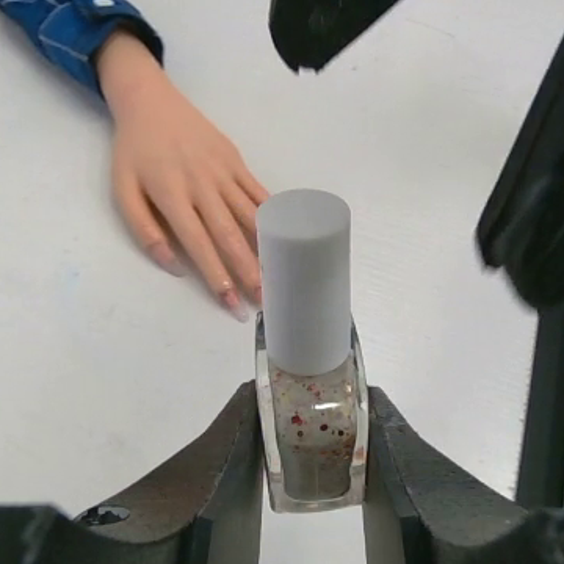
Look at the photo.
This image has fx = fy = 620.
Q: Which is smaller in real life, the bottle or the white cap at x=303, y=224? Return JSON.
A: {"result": "white cap"}
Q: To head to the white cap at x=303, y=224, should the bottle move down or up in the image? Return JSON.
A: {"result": "up"}
